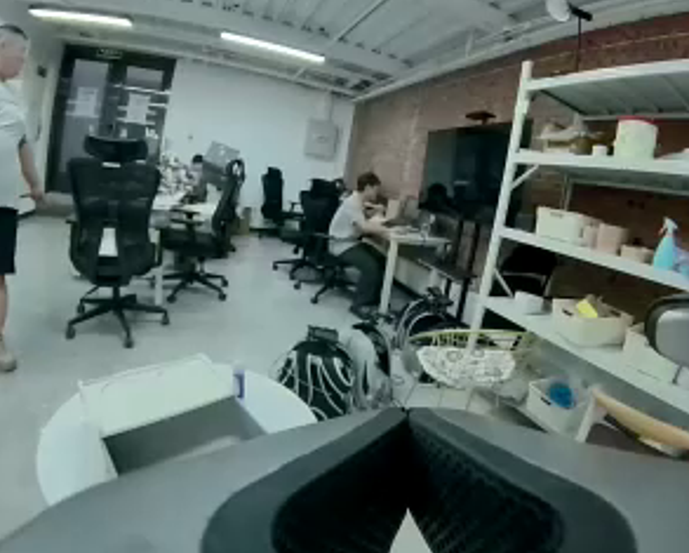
Between the surface at column 520, row 194 and the box near column 175, row 429, how far is it? -> 2.01 m
Q: distance between the surface at column 375, row 45 and the surface at column 415, row 144? -> 1.43 m
Am I right that the box near column 175, row 429 is closer to the camera than the surface at column 589, row 100, or not? -> yep
What's the depth to the surface at column 415, row 144? -> 3.83 m
Give the depth of the surface at column 139, row 189 relative to the camera. -> 1.83 m
Are the camera and the surface at column 375, row 45 separated by more than 2 m? -> yep
Estimate the distance from the camera to the surface at column 337, row 295. -> 3.49 m
